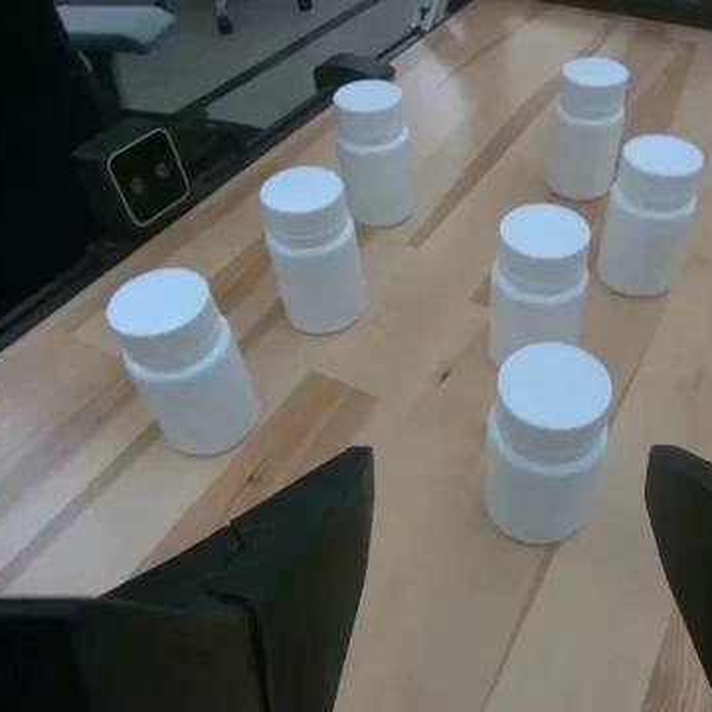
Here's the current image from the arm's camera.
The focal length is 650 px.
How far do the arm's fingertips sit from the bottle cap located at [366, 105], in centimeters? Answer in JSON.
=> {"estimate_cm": 26}
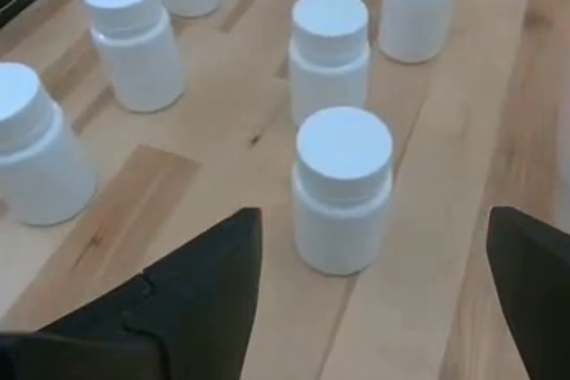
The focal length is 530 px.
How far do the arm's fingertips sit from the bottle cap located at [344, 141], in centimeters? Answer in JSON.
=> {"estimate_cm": 9}
